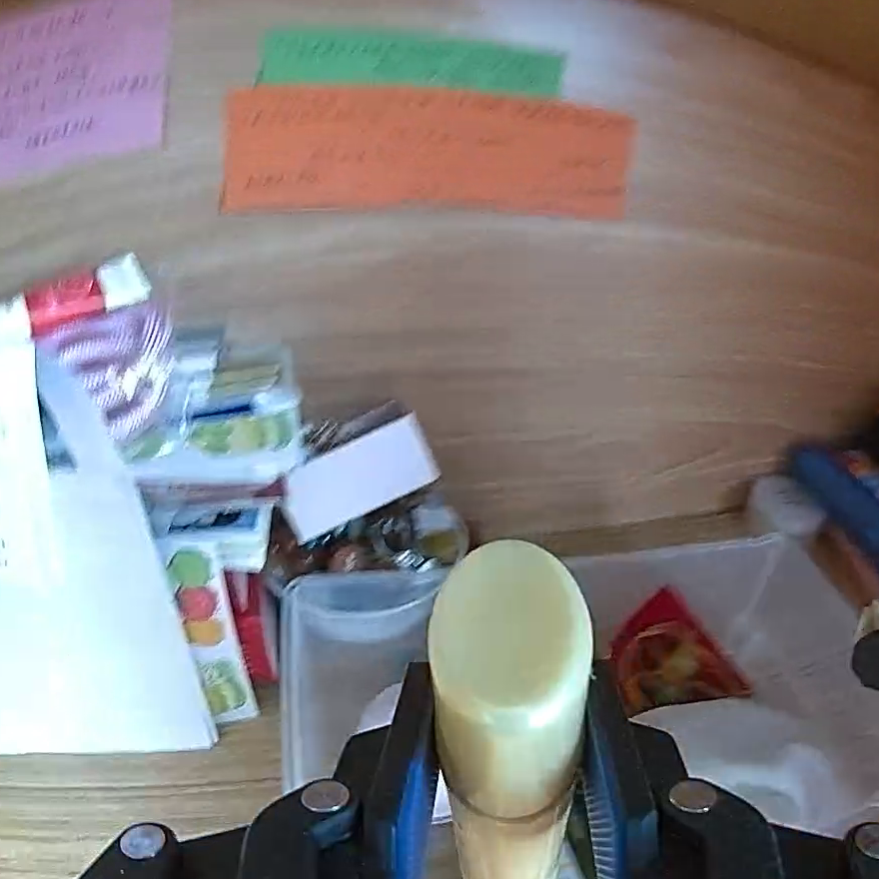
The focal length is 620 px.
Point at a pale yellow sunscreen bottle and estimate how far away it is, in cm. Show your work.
Position in the image: (509, 625)
Edges: (437, 735), (582, 722)
Apparent size = √((582 − 437)² + (735 − 722)²) = 146 px
Physical size ≈ 2.2 cm
Depth = focal length × physical size / apparent size = 620 × 2.2 / 146 = 9.3 cm
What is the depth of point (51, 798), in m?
0.209
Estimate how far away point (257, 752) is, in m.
0.259
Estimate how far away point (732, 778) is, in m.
0.204
